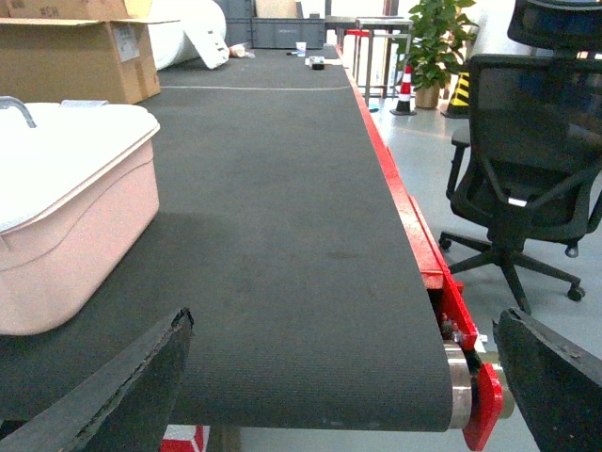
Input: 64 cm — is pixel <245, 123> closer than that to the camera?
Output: No.
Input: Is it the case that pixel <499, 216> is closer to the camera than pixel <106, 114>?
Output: No.
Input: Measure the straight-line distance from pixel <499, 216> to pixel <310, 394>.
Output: 124.8 cm.
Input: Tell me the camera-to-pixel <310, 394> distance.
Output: 35.0 cm.
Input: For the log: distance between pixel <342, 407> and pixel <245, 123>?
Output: 88.5 cm.
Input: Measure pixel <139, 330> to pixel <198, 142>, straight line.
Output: 63.3 cm.
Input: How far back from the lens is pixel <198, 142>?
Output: 92.4 cm.
